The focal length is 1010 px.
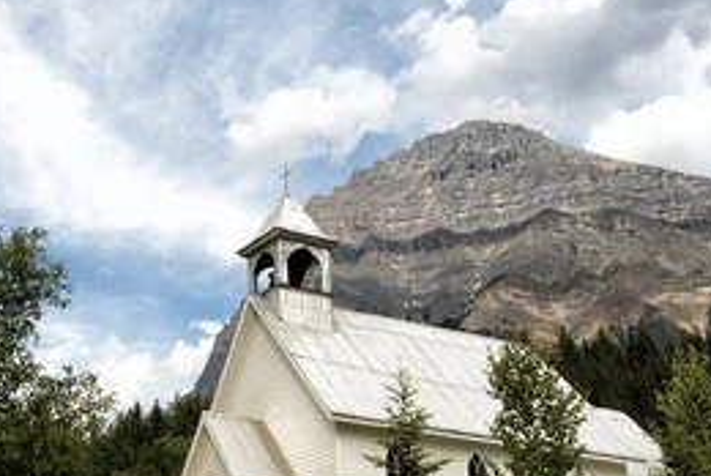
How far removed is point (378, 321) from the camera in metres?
34.5

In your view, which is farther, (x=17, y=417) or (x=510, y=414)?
(x=17, y=417)

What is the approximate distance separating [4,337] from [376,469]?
1236cm

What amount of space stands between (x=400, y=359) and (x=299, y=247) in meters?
4.61

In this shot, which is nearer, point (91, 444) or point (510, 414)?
point (510, 414)

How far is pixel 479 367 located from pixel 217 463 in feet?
33.8

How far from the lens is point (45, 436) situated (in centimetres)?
2981

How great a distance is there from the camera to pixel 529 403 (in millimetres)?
24812

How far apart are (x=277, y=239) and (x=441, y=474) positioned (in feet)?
27.5

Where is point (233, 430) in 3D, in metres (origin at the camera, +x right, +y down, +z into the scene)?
(-3.50, 5.45, 28.86)

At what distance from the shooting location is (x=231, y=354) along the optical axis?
3152cm

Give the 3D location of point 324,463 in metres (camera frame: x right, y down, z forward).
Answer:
(-0.93, 5.91, 27.34)

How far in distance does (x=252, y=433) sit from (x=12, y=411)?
742cm

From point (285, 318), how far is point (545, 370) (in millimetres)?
8930

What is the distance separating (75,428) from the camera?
31.0 meters

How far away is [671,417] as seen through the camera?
3403 cm

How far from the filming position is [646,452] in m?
37.0

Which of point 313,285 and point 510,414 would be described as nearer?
point 510,414

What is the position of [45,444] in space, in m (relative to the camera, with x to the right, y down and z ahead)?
(-9.35, 6.28, 29.96)

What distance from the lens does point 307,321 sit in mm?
31734

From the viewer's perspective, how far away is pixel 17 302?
104 ft
